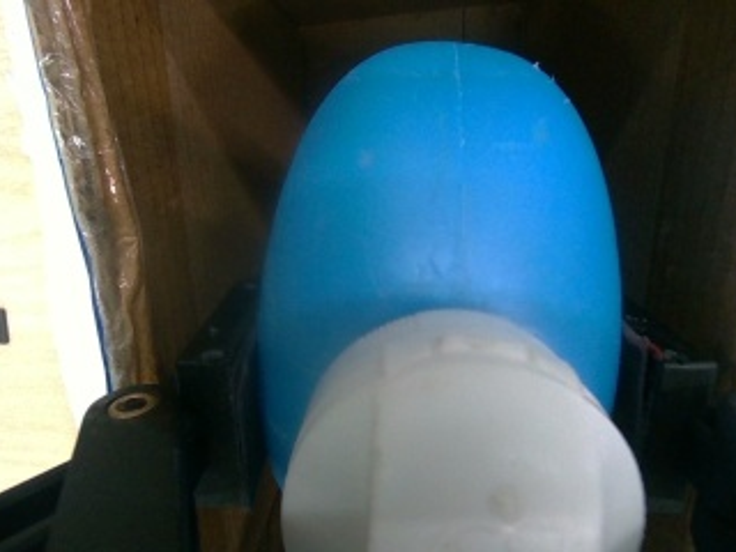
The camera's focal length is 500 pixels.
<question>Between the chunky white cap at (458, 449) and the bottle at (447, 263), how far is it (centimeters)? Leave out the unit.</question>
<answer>2.7</answer>
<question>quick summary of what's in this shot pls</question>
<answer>A blue bottle with a big white cap sits between two black gripper fingers, inside what looks like a brown wooden box or compartment.</answer>
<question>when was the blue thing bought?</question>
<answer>I can't tell from the photo when it was bought.</answer>
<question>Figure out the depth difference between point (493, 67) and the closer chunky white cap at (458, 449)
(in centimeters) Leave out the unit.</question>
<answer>2.7</answer>
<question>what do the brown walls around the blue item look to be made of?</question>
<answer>They look like wood.</answer>
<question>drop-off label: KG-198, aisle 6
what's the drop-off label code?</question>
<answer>KG-198</answer>
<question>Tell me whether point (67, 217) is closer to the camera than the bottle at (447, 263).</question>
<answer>No.</answer>
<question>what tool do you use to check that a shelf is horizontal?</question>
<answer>a spirit level</answer>
